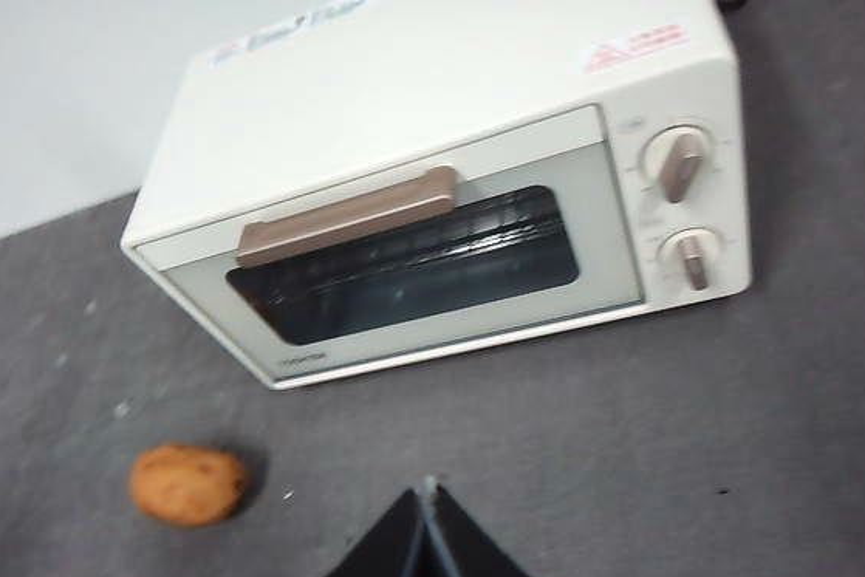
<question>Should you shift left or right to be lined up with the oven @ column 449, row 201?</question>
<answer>Right, I think.</answer>
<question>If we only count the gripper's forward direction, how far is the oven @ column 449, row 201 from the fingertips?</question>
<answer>Still 25.3 cm.</answer>
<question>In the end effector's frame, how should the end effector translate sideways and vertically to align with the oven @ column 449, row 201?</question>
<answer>Move the gripper 1.1 cm to the right and 2.3 cm up.</answer>
